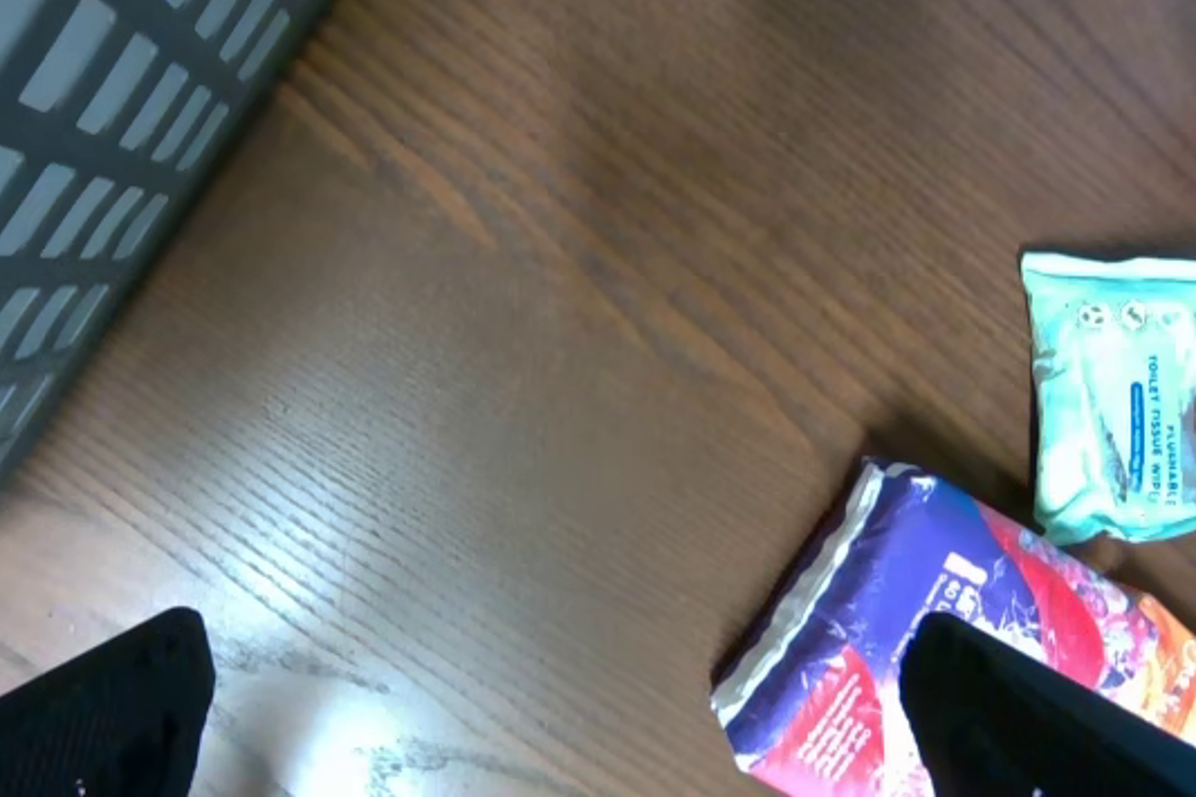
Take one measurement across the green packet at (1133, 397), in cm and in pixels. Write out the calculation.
Real size ≈ 11.9 cm
Edges: (1126, 539), (1141, 258)
Size in pixels = √((1141 - 1126)² + (539 - 258)²) = 281 px
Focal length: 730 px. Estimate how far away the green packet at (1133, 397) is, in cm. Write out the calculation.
Distance from the camera = focal length · real size / size in pixels = 730 · 11.9 / 281 = 30.9 cm
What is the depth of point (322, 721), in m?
0.311
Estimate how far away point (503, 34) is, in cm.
29.1
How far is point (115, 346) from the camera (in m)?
0.290
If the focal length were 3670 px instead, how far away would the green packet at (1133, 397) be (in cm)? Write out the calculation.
Distance from the camera = focal length · real size / size in pixels = 3670 · 11.9 / 281 = 155.4 cm
